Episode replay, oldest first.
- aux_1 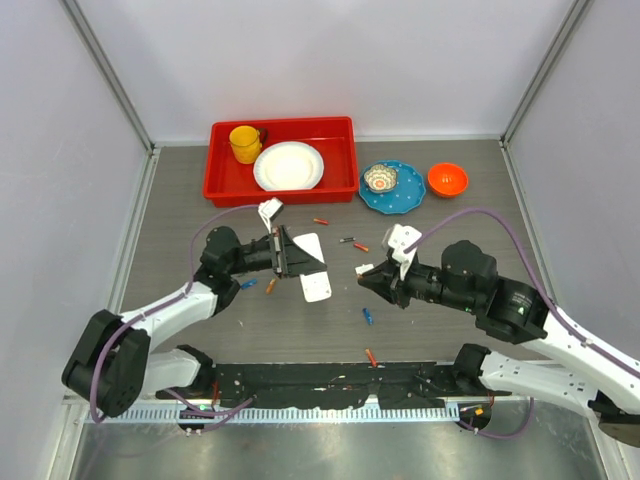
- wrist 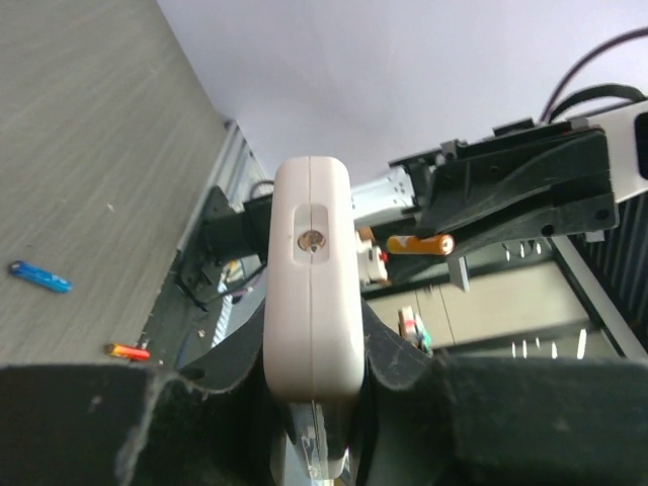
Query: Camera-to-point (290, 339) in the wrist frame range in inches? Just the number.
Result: 2.7
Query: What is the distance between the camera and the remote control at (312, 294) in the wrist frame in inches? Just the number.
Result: 2.9
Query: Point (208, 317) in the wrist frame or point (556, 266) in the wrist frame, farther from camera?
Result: point (556, 266) in the wrist frame
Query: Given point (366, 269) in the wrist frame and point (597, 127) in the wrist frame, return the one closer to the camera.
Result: point (597, 127) in the wrist frame
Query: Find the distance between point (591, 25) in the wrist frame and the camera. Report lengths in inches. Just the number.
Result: 25.2
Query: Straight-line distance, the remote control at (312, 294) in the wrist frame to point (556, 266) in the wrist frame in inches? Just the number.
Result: 184.9
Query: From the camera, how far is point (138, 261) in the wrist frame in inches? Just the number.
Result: 15.9
